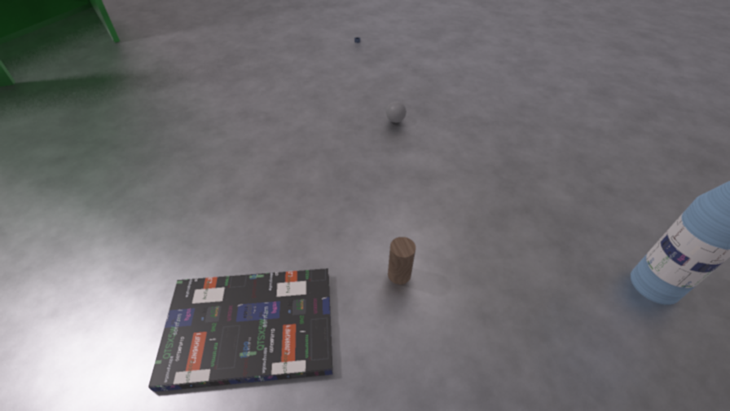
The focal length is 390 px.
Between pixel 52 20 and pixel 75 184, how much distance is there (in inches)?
30.15

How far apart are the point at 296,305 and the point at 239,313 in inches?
2.66

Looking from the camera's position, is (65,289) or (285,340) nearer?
(285,340)

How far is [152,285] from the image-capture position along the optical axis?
0.505 meters

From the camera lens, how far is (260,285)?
1.613ft

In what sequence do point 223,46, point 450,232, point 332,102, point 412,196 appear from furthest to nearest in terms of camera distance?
point 223,46 → point 332,102 → point 412,196 → point 450,232

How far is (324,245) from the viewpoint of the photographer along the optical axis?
0.553m

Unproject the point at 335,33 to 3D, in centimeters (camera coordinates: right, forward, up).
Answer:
(-8.1, 105.4, 46.5)

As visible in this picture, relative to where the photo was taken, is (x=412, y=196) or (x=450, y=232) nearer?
(x=450, y=232)

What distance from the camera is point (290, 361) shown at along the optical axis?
0.425 meters

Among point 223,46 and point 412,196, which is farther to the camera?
point 223,46

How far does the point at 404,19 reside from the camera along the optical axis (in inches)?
44.45

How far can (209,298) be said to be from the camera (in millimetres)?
477

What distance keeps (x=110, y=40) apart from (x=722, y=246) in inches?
50.85

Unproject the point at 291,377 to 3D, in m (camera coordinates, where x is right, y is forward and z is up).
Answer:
(-0.080, 0.423, -0.187)

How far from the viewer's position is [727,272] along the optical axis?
52.8cm

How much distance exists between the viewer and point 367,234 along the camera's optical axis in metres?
0.568

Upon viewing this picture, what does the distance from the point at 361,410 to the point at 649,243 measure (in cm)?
47.2

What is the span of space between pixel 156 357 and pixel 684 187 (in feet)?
2.669

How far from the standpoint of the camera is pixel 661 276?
18.54 inches

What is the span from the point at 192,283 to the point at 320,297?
0.540 ft

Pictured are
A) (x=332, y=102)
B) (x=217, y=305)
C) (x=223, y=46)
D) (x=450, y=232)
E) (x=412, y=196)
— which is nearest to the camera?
(x=217, y=305)

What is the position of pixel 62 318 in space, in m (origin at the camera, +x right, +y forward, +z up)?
(-0.368, 0.472, -0.137)
